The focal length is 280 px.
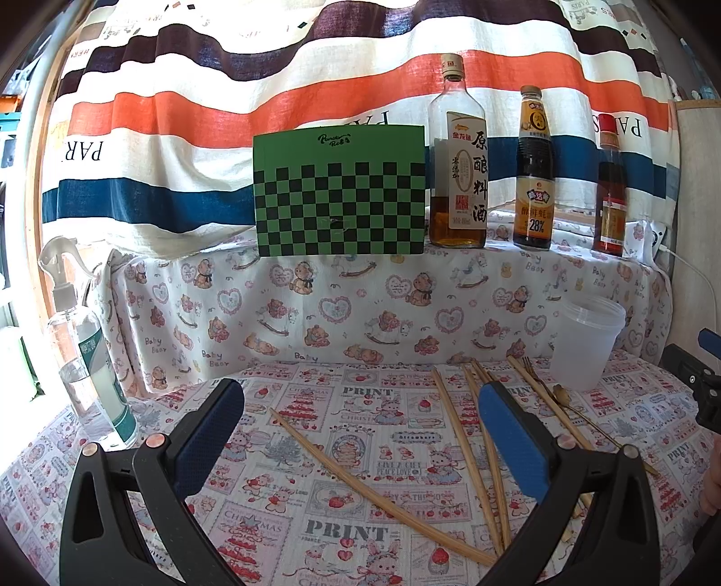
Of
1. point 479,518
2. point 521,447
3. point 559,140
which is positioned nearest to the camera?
point 521,447

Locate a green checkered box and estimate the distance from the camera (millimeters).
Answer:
(339, 192), 253 millimeters

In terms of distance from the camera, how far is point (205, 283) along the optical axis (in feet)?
1.016

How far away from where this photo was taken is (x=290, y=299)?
0.317 m

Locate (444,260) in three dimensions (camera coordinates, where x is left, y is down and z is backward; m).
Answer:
(-0.095, -0.045, -0.295)

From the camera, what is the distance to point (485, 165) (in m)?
0.274

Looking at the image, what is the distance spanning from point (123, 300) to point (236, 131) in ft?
1.012

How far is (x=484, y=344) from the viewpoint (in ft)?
1.068

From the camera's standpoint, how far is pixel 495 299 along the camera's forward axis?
1.008 feet

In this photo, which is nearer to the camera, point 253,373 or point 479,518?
point 479,518

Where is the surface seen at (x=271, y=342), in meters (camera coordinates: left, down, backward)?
(0.110, 0.052, -0.334)

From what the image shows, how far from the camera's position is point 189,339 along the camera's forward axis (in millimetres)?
333

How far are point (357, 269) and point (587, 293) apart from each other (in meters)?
0.329

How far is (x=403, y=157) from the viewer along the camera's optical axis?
0.777 ft

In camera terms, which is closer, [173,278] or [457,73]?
[457,73]

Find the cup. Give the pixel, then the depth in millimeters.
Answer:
(586, 347), 231 millimeters

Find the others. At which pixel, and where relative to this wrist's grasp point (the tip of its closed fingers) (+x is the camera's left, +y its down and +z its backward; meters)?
(469,455), offset (-0.092, 0.094, -0.062)

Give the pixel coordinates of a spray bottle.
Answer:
[86,356]

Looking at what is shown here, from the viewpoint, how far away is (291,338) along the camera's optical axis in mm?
329

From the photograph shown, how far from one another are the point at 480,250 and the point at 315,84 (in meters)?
0.295

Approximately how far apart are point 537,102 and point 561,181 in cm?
12.1
